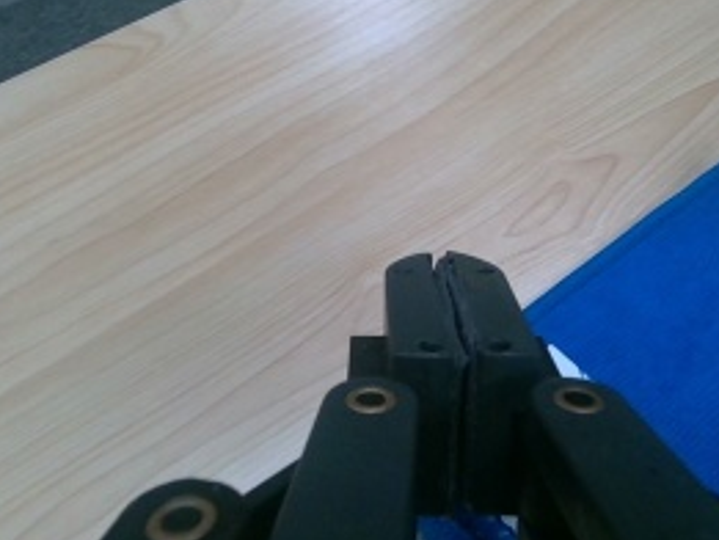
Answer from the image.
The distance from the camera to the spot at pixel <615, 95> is 25 cm.
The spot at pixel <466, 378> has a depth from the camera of 8 cm.
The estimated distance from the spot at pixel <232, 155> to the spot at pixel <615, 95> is 16 cm.
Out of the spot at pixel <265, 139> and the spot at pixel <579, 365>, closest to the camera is the spot at pixel <579, 365>.
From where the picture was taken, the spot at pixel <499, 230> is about 23 cm away.
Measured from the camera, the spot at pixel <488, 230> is 23 cm away.
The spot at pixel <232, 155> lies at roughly 24 cm from the camera.
